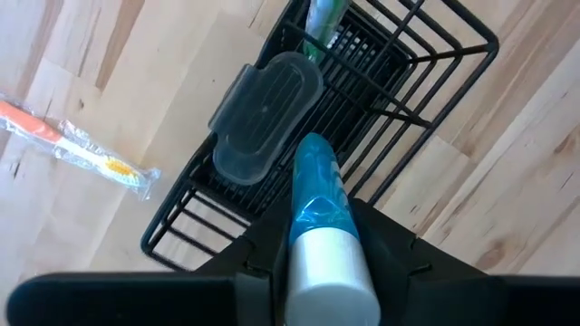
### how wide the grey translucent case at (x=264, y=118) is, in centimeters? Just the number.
3.1

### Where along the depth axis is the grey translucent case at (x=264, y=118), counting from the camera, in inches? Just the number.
4.8

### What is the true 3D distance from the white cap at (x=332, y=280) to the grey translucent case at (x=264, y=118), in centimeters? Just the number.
7.5

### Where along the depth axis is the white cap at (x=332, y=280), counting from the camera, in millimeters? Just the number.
67

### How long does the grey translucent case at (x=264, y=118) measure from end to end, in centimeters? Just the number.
6.0

